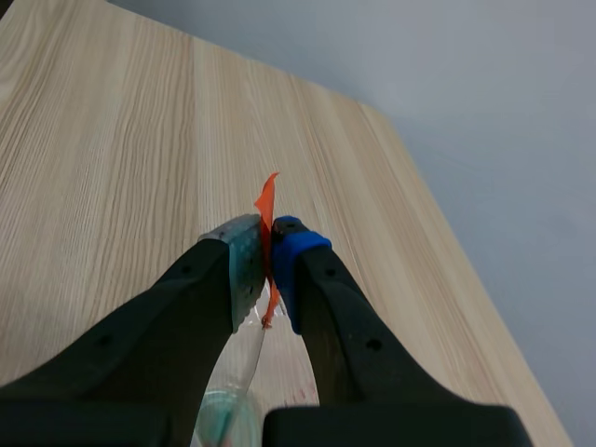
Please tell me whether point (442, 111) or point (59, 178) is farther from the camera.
Point (442, 111)
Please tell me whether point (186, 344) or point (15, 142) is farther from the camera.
Point (15, 142)
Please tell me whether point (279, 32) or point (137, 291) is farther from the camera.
Point (279, 32)
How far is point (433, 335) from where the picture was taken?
38.7 cm
